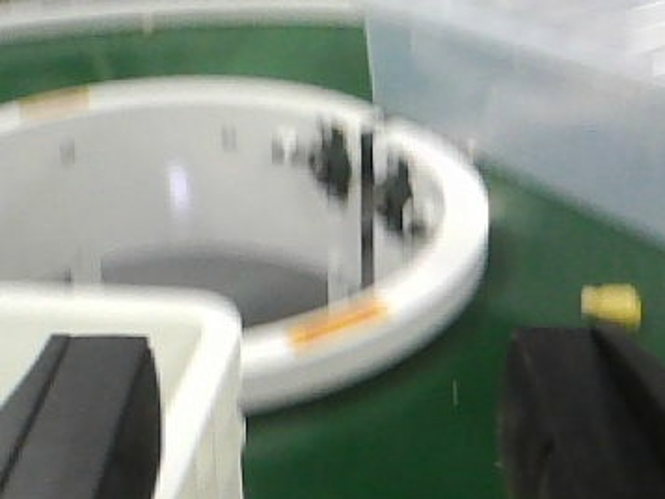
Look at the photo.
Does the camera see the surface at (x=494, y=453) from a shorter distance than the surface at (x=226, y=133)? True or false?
true

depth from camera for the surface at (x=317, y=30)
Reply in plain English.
Roughly 156.4 cm.

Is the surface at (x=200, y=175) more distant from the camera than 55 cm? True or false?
true

